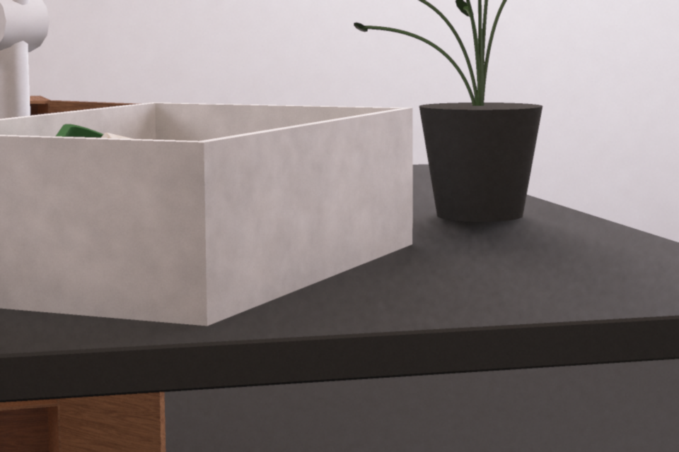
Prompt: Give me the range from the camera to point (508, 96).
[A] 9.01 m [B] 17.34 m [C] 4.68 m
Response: [C] 4.68 m

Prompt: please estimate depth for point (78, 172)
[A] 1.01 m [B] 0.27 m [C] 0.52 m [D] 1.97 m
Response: [A] 1.01 m

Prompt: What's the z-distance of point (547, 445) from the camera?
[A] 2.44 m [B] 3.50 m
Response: [B] 3.50 m

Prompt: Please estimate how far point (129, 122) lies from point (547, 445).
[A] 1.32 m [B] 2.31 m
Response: [B] 2.31 m

